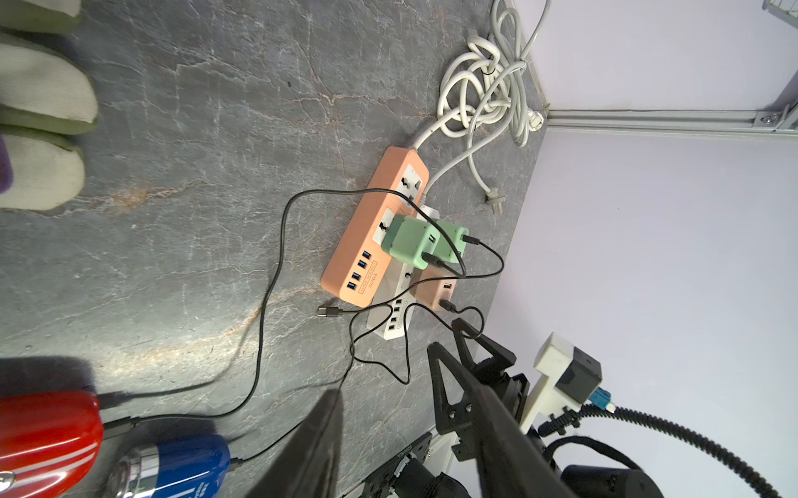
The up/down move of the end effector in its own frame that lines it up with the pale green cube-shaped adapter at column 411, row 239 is 3 cm down.
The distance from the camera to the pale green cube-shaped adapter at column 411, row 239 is 27 cm.
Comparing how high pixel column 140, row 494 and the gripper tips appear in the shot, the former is lower.
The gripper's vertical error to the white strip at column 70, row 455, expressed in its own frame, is 7 cm down.
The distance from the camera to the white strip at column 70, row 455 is 15 cm.
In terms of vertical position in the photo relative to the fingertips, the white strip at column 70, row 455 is further down.
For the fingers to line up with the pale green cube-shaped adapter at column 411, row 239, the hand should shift 1 cm right.
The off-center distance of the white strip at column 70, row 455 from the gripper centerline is 17 cm left.
